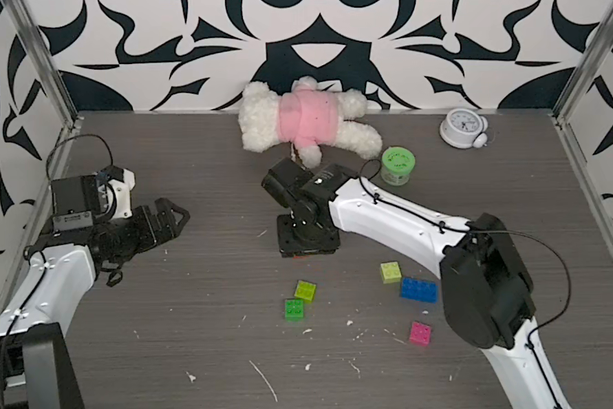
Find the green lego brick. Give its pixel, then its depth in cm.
(294, 307), 90.9 cm
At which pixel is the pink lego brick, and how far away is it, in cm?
(422, 333), 88.0 cm
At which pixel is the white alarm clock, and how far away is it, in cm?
(463, 127), 116.3 cm
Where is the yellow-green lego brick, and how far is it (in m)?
(391, 271), 0.956 m
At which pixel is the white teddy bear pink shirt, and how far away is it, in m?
(307, 117), 1.099 m
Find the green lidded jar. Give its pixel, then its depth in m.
(399, 163), 1.077 m
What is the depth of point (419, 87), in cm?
122.9
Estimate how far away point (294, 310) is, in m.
0.907
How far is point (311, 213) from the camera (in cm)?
70.0
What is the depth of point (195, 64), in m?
1.167
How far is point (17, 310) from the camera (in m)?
0.484
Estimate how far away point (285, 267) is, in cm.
97.8
